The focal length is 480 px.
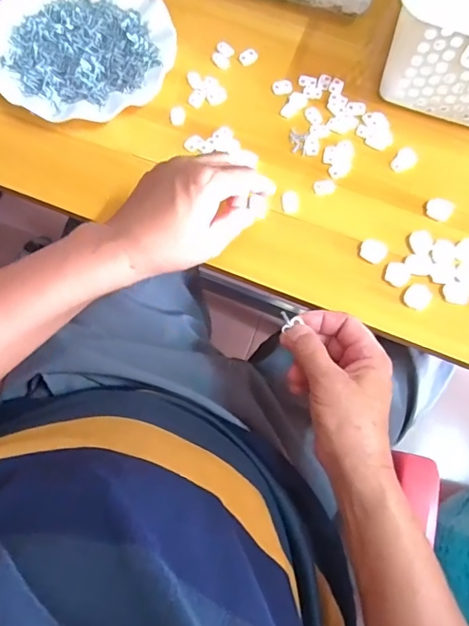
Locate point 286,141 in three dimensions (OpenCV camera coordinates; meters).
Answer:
(0.052, -0.170, 0.478)

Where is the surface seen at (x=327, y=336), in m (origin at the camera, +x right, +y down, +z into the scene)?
(0.078, 0.020, 0.401)

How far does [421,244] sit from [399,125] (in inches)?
5.36

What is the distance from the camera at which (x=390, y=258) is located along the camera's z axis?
1.444 feet

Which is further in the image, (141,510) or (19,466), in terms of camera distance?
(19,466)

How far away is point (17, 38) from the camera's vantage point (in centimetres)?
48.8

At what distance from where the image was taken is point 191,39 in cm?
51.0

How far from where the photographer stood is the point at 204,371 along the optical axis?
46.2 centimetres

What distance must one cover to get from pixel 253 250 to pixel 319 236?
0.209 ft

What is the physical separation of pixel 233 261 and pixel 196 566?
0.263 meters

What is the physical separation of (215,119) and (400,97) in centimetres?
18.6

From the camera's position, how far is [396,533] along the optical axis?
31.7cm

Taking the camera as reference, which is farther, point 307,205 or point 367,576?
point 307,205

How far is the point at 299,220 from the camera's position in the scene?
1.479ft

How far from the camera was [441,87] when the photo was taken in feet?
1.472

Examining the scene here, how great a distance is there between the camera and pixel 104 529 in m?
0.259

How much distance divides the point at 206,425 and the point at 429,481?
0.191 m

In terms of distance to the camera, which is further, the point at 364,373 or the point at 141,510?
the point at 364,373

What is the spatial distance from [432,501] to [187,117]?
0.416 metres

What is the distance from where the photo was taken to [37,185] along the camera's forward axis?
490mm

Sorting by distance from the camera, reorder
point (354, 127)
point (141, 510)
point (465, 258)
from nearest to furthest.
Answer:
point (141, 510) → point (465, 258) → point (354, 127)

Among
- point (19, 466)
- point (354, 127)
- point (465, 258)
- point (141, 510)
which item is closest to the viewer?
point (141, 510)

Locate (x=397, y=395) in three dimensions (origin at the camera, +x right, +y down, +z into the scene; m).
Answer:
(0.162, 0.082, 0.476)
